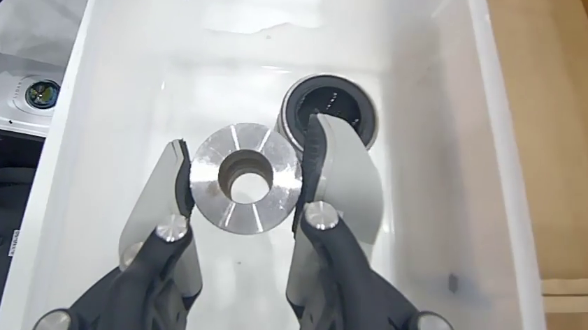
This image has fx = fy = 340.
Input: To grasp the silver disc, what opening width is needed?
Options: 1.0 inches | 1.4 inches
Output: 1.4 inches
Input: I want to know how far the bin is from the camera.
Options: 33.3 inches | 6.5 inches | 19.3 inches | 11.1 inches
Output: 6.5 inches
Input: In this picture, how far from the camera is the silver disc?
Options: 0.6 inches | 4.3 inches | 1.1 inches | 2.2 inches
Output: 4.3 inches
